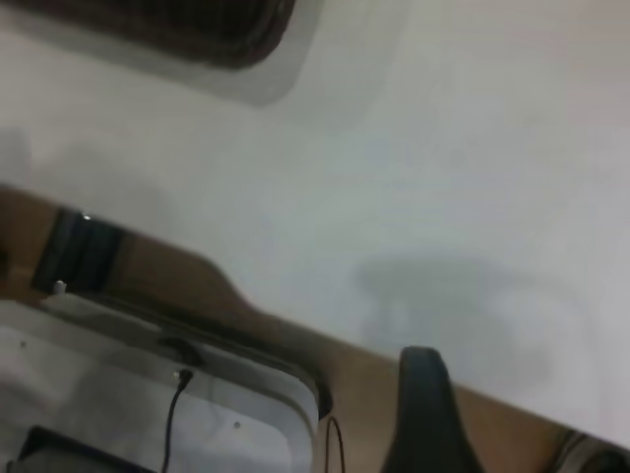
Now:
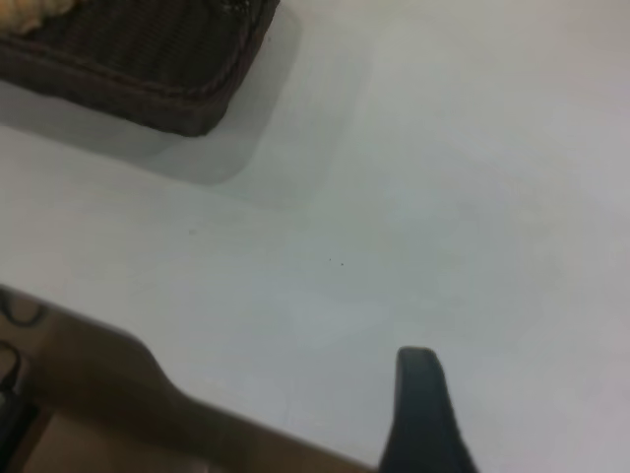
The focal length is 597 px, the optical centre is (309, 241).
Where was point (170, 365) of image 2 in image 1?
[242, 288]
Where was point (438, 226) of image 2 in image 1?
[500, 143]
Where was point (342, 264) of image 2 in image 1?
[398, 189]
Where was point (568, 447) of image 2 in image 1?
[602, 362]
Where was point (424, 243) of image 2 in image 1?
[484, 164]
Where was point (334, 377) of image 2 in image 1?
[388, 300]
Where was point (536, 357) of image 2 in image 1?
[585, 279]
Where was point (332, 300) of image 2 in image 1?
[387, 226]
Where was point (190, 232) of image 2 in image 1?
[249, 158]
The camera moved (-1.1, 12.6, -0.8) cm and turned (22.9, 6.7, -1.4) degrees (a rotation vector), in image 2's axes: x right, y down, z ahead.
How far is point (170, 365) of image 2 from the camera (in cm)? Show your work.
Same point in image 1: (242, 288)
Lens distortion: small
Corrected for the turn = (242, 288) rotated by (-22.9, -6.7, 1.4) degrees = (152, 552)
Shift in y = 552 − 365 = 187 px
Pixels from centre = 552 − 241 = 311 px
Depth = (focal length × move down − pixels from centre × move ahead) ÷ shift = (597 × 12.6 − 311 × (-0.8)) ÷ 187 = (7522.2 − (-248.8)) ÷ 187 = 7771 ÷ 187 = 41.6 cm
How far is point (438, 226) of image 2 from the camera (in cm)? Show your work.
Same point in image 1: (500, 143)
Lens distortion: small
Corrected for the turn = (500, 143) rotated by (-22.9, -6.7, 1.4) degrees = (426, 389)
Shift in y = 389 − 226 = 163 px
Pixels from centre = 389 − 241 = 148 px
Depth = (focal length × move down − pixels from centre × move ahead) ÷ shift = (597 × 12.6 − 148 × (-0.8)) ÷ 163 = (7522.2 − (-118.4)) ÷ 163 = 7640.6 ÷ 163 = 46.9 cm
